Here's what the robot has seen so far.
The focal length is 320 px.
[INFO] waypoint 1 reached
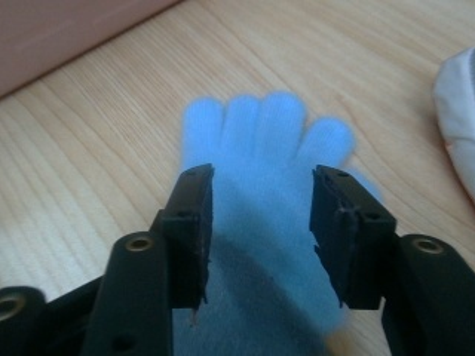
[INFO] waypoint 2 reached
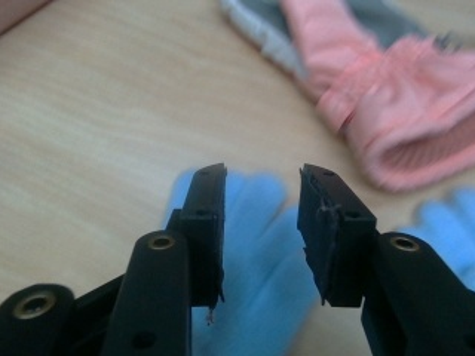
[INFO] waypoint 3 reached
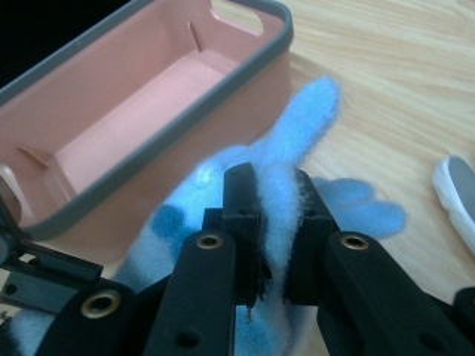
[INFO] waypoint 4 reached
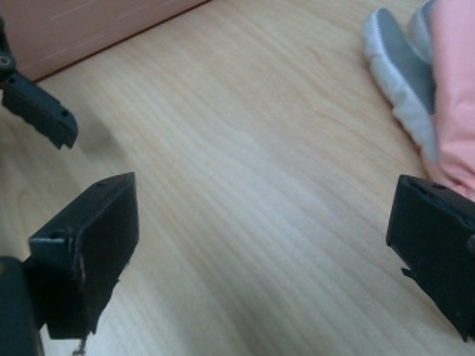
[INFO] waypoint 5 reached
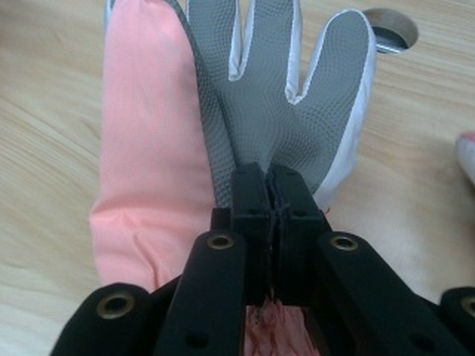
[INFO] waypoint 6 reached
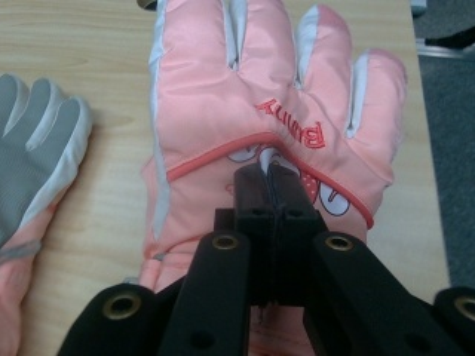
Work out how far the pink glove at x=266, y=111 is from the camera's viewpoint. 11.6 centimetres
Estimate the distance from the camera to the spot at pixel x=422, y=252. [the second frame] 6.9 centimetres
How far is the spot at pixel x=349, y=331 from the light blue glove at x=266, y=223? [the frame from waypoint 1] 4.1 centimetres
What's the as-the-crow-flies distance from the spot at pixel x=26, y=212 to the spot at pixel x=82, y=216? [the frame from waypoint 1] 2.4 centimetres
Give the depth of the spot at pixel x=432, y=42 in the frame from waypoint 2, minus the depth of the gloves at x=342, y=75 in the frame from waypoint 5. 4.0 centimetres
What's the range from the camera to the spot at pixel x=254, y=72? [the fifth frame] 15.3 centimetres
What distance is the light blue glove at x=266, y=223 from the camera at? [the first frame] 10.1 centimetres
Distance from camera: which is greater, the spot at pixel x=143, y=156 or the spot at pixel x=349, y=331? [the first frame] the spot at pixel x=143, y=156
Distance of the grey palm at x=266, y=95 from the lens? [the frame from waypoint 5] 14.8 centimetres
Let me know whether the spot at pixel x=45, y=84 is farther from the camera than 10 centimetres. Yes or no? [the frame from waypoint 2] yes
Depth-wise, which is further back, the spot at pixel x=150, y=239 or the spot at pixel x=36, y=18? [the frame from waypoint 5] the spot at pixel x=36, y=18
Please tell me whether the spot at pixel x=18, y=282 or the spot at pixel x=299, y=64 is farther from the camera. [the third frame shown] the spot at pixel x=299, y=64
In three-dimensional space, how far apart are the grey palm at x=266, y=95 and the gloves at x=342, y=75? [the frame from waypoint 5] 3.4 centimetres
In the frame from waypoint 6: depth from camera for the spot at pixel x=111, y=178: 23.1 centimetres
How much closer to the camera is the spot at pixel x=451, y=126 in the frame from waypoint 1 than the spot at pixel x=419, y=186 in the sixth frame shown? 9.0 centimetres
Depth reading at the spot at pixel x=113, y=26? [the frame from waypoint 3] 33.7 centimetres
